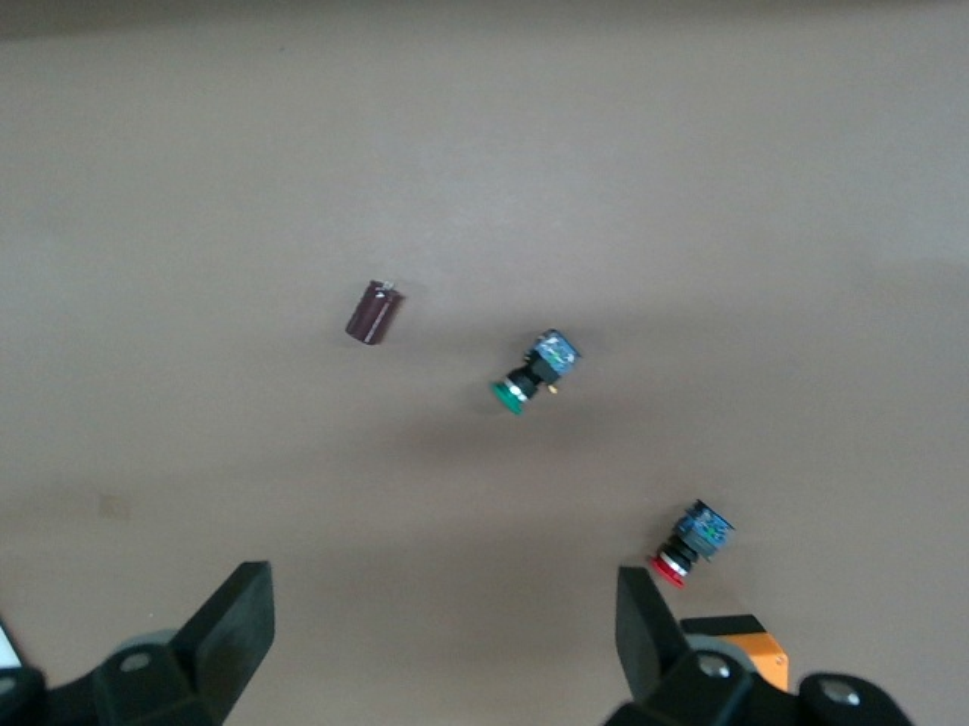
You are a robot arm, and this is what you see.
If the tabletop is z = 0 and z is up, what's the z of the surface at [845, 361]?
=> 0.0 cm
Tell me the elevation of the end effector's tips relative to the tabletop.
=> 38.2 cm
